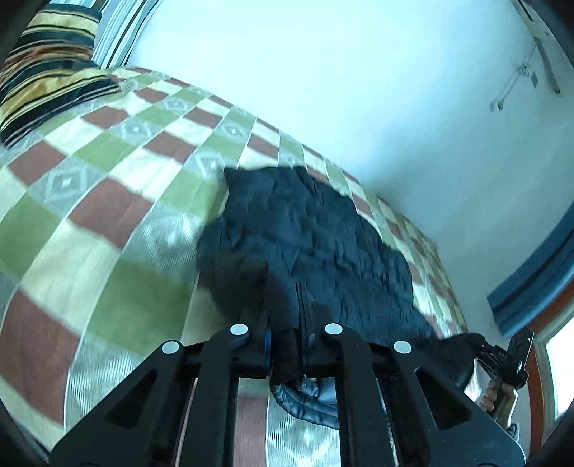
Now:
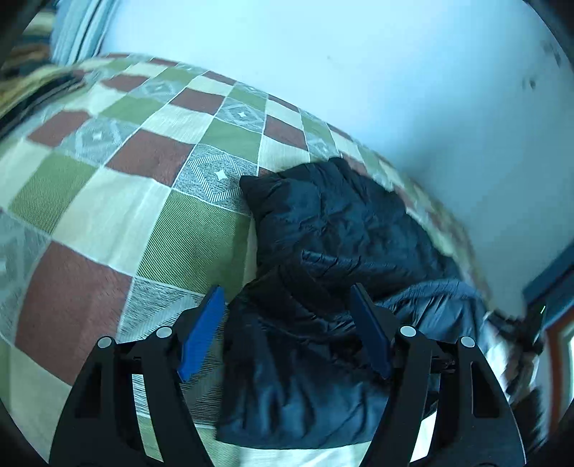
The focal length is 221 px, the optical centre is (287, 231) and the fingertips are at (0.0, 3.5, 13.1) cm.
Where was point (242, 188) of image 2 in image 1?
[225, 174]
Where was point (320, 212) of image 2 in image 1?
[270, 194]
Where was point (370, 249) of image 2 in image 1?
[305, 219]
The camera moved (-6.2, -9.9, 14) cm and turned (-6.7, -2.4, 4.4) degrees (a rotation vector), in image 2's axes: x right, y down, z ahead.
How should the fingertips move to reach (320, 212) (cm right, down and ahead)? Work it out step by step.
Same point in image 1: (270, 194)
Lens distortion: small
Without the rotation = (270, 194) rotated by (6.7, 2.4, -4.4) degrees = (275, 168)
Disparity in x = 275 − 320 = -45 px
Pixels from centre = 275 − 287 = -12 px
Depth = (focal length × move right − pixels from centre × move ahead) ÷ disparity = (221 × (-6.2) − (-12) × 14) ÷ (-45) = (-1370.2 − (-168)) ÷ (-45) = -1202.2 ÷ (-45) = 26.7 cm
Right of the camera = (x − centre x) × depth ÷ focal length = (320 − 287) × 26.7 ÷ 221 = 4.0 cm
Down from the camera = (y − centre y) × depth ÷ focal length = (212 − 231) × 26.7 ÷ 221 = -2.3 cm
Offset = (right, down, depth) − fingertips = (4.0, -2.3, 26.7) − (0.0, 3.5, 13.1) = (4.0, -5.8, 13.6) cm
Is that point where the fingertips would close? no
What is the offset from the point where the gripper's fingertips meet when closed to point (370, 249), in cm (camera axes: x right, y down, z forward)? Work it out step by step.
Same point in image 1: (305, 219)
Lens distortion: small
Without the rotation = (305, 219) rotated by (6.7, 2.4, -4.4) degrees = (313, 191)
Disparity in y = 191 − 249 = -58 px
Pixels from centre = 191 − 231 = -40 px
Depth = (focal length × move down − pixels from centre × move ahead) ÷ disparity = (221 × (-9.9) − (-40) × 14) ÷ (-58) = (-2187.9 − (-560)) ÷ (-58) = -1627.9 ÷ (-58) = 28.1 cm
Right of the camera ≈ 11.2 cm
Down from the camera ≈ 2.4 cm
Offset = (right, down, depth) − fingertips = (11.2, 2.4, 28.1) − (0.0, 3.5, 13.1) = (11.2, -1.1, 15.0) cm
Is that point where the fingertips would close? no
